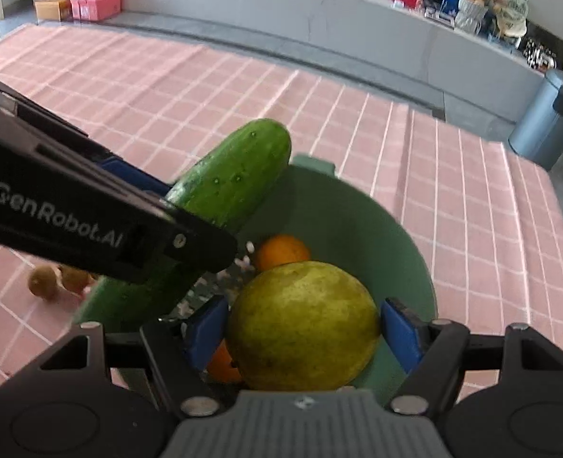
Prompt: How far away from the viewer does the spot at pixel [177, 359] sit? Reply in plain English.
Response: 78 millimetres, roughly.

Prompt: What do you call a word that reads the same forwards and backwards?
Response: A palindrome

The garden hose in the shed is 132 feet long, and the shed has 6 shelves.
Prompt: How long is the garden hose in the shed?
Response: The garden hose is 132 feet long.

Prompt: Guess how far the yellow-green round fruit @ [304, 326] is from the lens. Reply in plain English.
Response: Maybe 120 millimetres.

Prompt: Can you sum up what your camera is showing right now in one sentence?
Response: My gripper's fingers are on either side of a round yellow-green fruit at a green container, with a long green vegetable and some orange items also there, on a pink surface with pale lines.

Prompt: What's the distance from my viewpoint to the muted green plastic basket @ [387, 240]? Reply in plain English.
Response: The depth is 244 millimetres.

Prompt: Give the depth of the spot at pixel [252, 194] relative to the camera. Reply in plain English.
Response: Close to 168 millimetres.

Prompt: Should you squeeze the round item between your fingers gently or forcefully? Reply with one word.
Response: Gently

